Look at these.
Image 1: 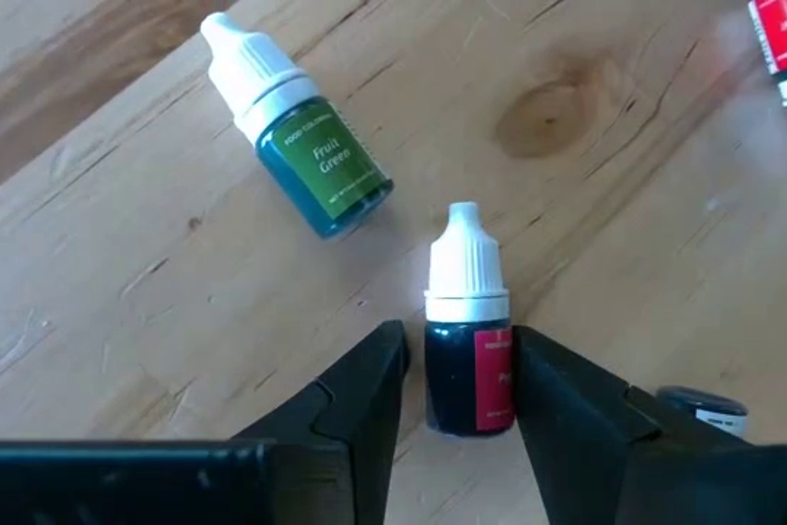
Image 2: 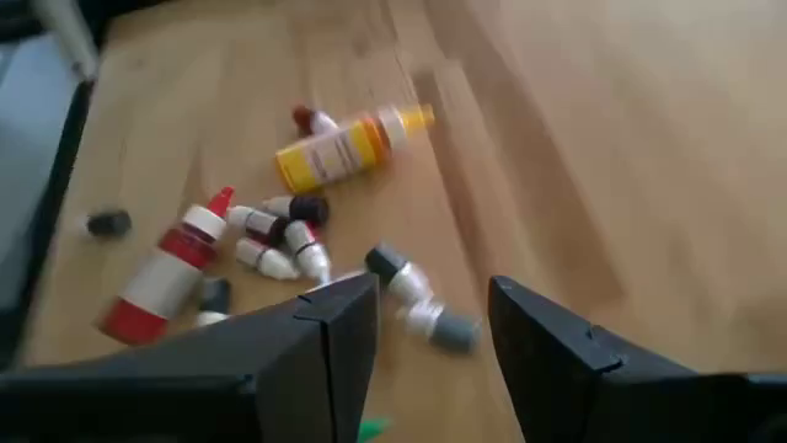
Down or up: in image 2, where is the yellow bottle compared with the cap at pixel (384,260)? up
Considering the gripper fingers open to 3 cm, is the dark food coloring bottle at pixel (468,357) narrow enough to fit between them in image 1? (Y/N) Y
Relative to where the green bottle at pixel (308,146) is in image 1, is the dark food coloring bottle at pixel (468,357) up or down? down
